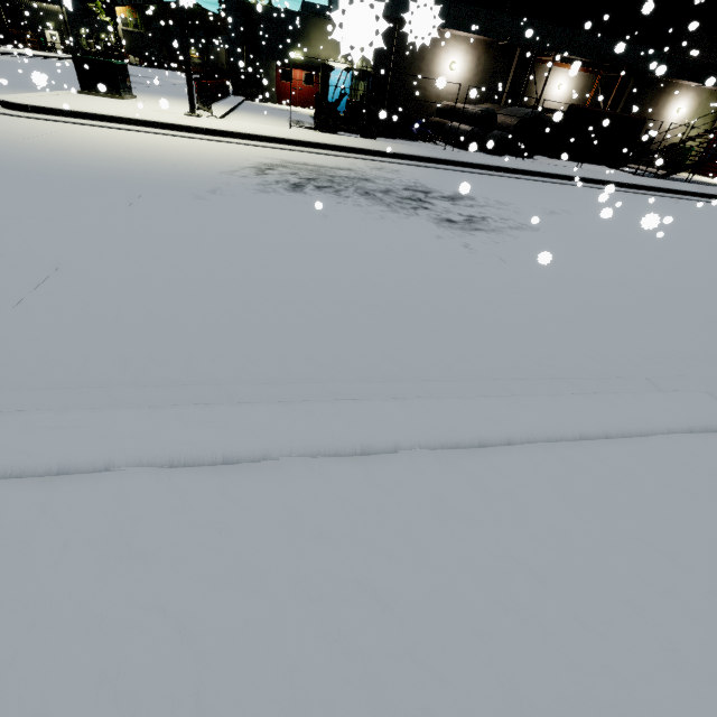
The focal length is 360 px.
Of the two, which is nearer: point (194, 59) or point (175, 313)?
point (175, 313)

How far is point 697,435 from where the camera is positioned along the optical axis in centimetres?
222

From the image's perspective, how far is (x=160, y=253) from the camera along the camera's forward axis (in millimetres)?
3865

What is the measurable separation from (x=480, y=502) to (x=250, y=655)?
106cm

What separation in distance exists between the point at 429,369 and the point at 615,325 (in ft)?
8.44

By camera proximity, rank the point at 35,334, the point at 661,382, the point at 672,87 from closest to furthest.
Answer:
the point at 35,334, the point at 661,382, the point at 672,87

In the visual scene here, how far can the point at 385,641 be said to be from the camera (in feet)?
3.84

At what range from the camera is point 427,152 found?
1262 cm

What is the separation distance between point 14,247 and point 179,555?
3.99 metres

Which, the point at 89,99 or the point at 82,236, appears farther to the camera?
the point at 89,99

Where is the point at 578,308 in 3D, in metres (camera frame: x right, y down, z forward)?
(2.56, -0.58, 4.17)

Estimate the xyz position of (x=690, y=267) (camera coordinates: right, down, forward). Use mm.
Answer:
(5860, -1611, 6324)

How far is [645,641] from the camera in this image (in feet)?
4.15

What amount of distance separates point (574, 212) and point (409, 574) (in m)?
10.2

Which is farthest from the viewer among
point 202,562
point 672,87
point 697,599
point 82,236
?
point 672,87

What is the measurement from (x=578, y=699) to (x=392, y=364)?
6.64ft

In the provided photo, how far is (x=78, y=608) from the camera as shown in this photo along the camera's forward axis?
3.71ft

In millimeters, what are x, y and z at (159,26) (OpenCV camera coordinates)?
(-35812, -59821, 64562)

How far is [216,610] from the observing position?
3.84 feet

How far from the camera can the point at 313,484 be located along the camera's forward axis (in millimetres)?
1590

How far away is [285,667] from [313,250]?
414cm

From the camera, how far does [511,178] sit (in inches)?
481

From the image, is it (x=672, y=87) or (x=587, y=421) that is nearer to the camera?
(x=587, y=421)
